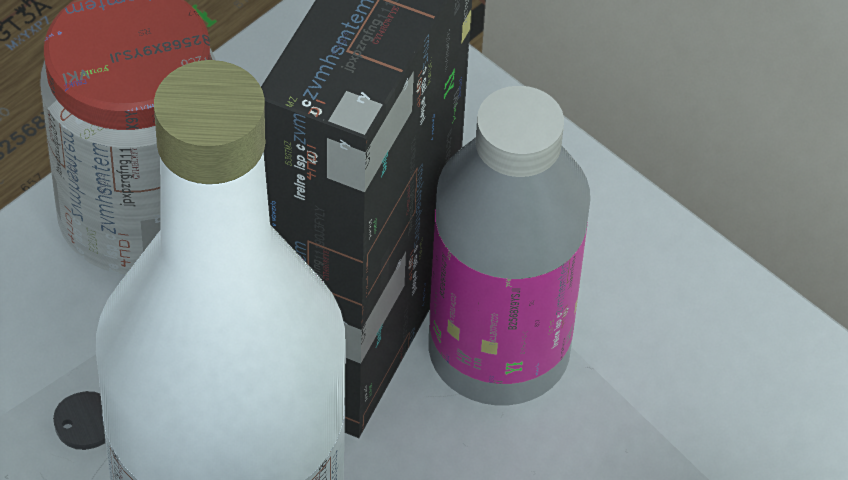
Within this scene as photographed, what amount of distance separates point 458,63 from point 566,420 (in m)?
0.155

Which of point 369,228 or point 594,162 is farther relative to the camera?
point 594,162

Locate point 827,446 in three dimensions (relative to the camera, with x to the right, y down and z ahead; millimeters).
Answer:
(152, 78, 1066)

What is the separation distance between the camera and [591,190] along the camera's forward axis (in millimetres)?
1134

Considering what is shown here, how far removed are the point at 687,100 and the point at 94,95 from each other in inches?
14.04

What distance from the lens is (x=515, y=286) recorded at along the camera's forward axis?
39.70 inches

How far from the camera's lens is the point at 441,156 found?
102.2 centimetres

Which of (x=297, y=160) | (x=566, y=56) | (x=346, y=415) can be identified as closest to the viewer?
(x=297, y=160)

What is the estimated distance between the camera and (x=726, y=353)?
1089 millimetres

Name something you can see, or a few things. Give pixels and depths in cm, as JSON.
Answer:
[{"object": "jar", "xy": [112, 118], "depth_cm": 102.1}, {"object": "bottle", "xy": [219, 312], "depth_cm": 81.6}]

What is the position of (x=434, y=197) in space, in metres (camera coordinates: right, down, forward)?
(0.004, -0.016, 1.035)

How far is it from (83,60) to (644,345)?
9.53 inches

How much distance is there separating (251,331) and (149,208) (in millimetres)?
248

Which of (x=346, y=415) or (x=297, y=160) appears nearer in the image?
(x=297, y=160)

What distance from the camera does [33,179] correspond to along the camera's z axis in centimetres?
227.7

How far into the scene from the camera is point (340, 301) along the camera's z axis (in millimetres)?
994

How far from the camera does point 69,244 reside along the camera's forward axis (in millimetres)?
1101

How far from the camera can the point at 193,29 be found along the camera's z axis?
1038mm
